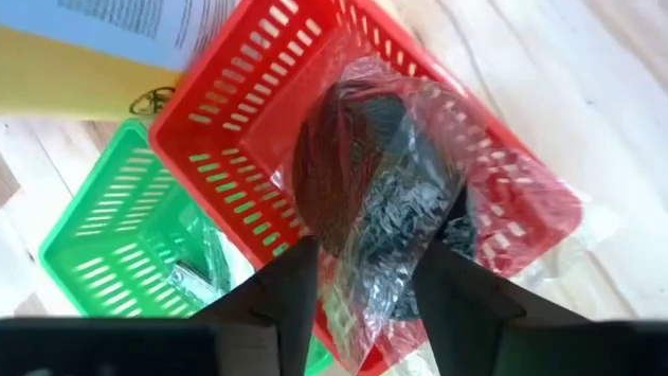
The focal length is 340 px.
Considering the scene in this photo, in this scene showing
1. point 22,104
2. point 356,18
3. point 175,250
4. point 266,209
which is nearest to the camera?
point 22,104

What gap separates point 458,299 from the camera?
0.074m

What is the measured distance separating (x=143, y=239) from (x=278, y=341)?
0.725 feet

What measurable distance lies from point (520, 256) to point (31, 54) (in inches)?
6.81

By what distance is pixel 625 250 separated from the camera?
16.6cm

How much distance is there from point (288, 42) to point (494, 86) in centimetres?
10.7

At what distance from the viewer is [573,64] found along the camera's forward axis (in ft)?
0.530

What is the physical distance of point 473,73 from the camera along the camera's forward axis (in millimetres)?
174

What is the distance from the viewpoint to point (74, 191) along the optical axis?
262mm

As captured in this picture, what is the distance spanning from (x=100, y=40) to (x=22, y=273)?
0.942ft

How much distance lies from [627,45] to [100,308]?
1.003 ft

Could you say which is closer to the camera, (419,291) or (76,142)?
(419,291)

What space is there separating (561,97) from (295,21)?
0.438ft

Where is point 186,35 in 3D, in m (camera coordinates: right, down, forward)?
(-0.063, -0.065, 0.147)

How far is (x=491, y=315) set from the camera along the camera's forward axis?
6.2 cm

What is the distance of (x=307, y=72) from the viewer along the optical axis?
7.68 inches

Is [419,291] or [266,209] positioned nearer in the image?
[419,291]

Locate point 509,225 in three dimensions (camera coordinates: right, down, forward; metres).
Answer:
(0.064, 0.013, 0.125)

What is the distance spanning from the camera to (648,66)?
154 mm

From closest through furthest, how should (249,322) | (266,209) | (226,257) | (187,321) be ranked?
(187,321)
(249,322)
(266,209)
(226,257)

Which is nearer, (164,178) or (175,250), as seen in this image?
(164,178)

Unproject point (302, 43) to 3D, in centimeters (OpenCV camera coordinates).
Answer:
(-1.7, -7.6, 18.1)

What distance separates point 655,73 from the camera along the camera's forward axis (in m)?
0.153
